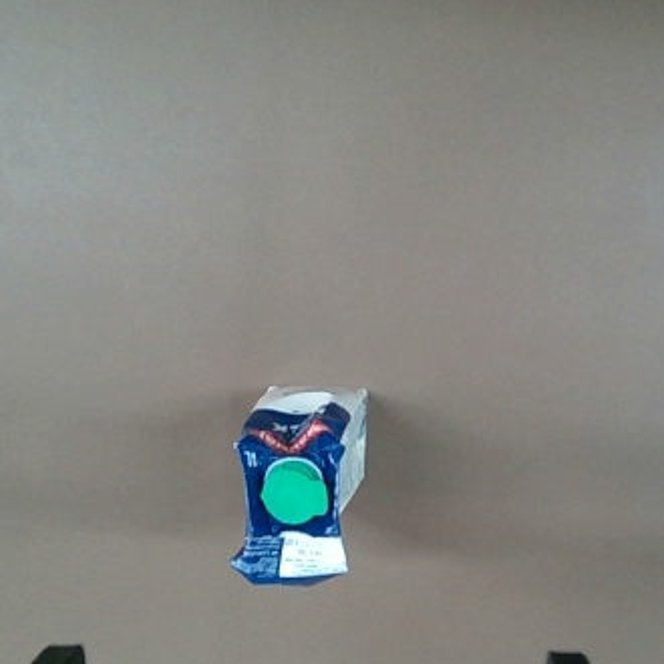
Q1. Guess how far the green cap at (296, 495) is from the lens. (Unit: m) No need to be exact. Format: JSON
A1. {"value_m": 0.41}

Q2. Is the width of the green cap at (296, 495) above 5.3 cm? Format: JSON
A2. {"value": false}

